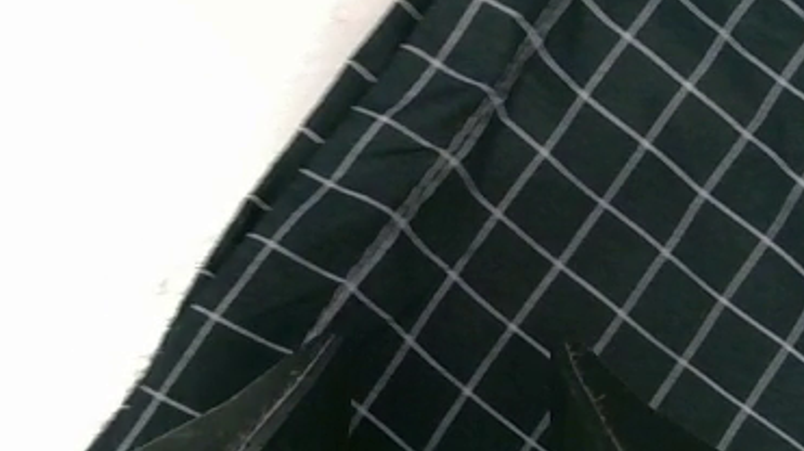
### Lateral offset, tool tip to the cloth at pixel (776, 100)?
a. left 0.069 m b. right 0.069 m
b.

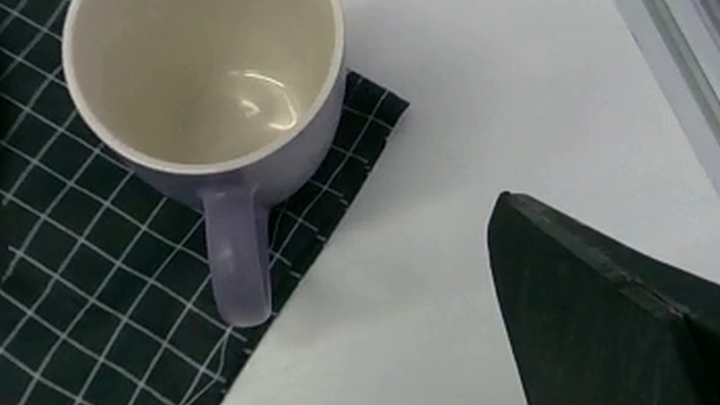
### Lateral offset, tool tip to the dark green checked cloth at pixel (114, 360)?
a. left 0.046 m b. right 0.046 m
a.

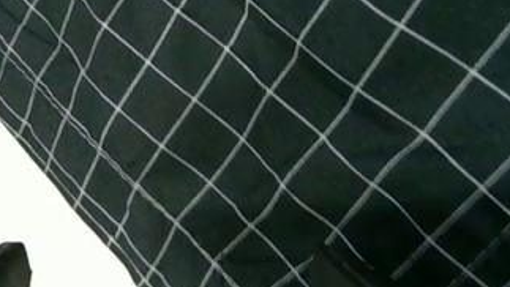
### Lateral offset, tool tip to the dark checked cloth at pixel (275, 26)?
a. left 0.025 m b. right 0.025 m
b.

